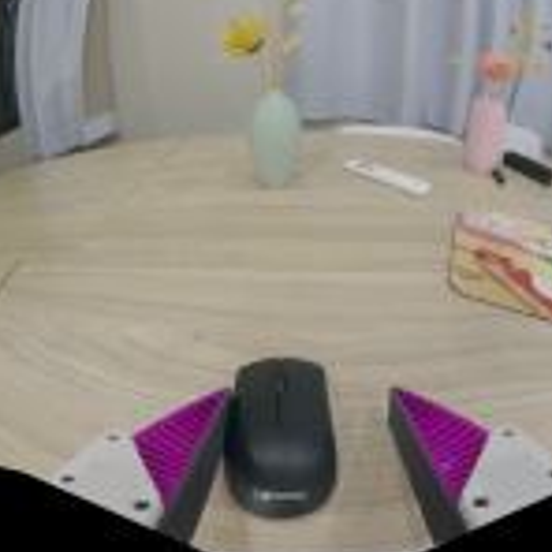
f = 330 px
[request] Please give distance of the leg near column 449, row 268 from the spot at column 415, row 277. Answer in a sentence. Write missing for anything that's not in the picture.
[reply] missing
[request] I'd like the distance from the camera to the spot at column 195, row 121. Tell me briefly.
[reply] Roughly 42.4 inches.
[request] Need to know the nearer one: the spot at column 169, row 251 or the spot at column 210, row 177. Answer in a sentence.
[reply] The closer one is the spot at column 169, row 251.
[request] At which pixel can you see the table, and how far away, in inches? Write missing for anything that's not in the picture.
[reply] column 121, row 285, 11.9 inches
